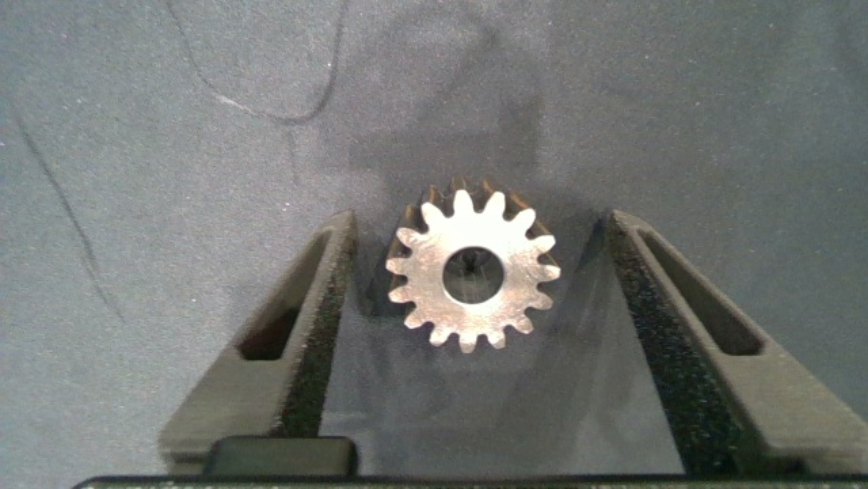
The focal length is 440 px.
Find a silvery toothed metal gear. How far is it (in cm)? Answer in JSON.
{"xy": [468, 262], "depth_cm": 11.7}
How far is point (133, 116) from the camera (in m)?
0.12
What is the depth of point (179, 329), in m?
0.14
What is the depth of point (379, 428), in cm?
15.0
